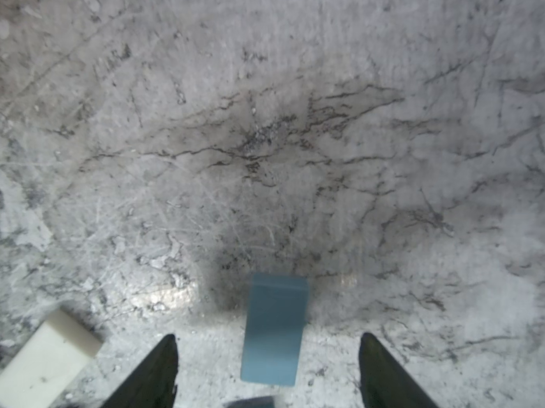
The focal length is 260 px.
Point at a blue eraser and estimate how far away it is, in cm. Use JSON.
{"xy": [274, 328], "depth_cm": 11.1}
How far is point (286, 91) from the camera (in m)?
0.107
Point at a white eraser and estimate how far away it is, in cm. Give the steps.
Pixel: (44, 363)
Edges: (21, 348), (66, 386)
Apparent size = √((66 - 21)² + (386 - 348)²) = 59 px
Actual size ≈ 2.4 cm
Distance from the camera = focal length × actual size / apparent size = 260 × 2.4 / 59 = 10.6 cm
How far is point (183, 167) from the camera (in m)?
0.110
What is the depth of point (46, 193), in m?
0.111
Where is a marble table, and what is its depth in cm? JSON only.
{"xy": [269, 137], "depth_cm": 10.9}
